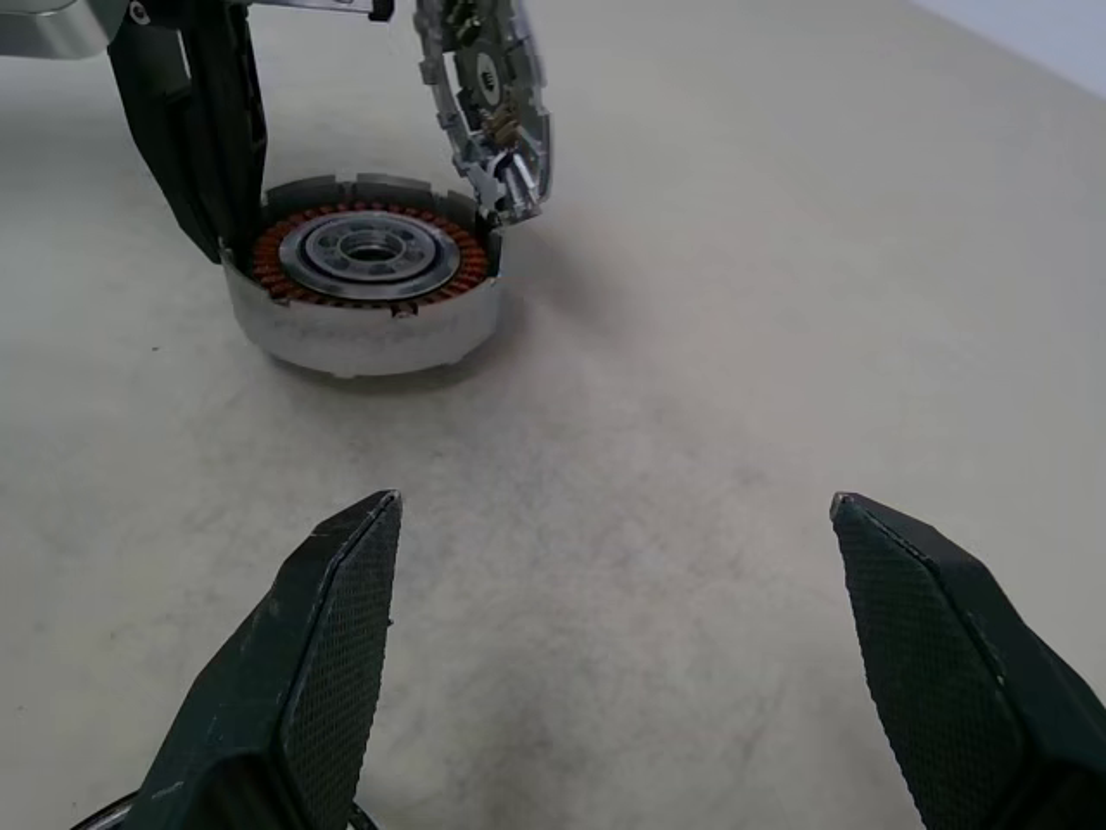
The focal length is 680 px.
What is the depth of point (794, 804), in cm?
13.5
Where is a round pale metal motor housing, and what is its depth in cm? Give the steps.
Pixel: (386, 301)
Endpoints: (227, 276), (498, 276)
Span in pixels = 498 - 227 = 271 px
Physical span ≈ 7.7 cm
Depth = focal length * physical span / span in pixels = 680 * 7.7 / 271 = 19.3 cm
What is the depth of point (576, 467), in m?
0.191
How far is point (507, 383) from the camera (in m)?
0.211
